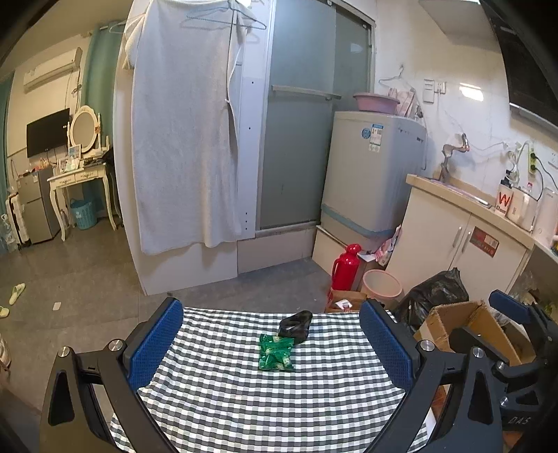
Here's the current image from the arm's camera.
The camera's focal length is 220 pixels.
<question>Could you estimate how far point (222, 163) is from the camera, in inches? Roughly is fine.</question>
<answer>37in</answer>
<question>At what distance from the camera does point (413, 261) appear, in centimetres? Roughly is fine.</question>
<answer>95cm</answer>
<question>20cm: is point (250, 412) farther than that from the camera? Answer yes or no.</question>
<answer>Yes</answer>
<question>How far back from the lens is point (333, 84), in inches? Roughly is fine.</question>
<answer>43in</answer>
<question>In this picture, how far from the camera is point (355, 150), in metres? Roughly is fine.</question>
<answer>1.04m</answer>
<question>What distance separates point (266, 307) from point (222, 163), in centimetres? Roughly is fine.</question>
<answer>79cm</answer>
